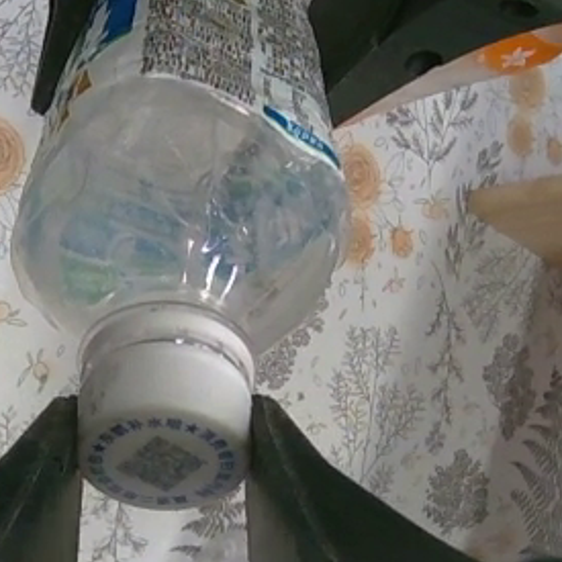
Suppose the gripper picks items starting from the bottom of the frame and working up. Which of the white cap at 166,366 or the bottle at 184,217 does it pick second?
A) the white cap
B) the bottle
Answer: B
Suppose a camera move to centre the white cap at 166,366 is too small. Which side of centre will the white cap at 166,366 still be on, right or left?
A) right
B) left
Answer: B
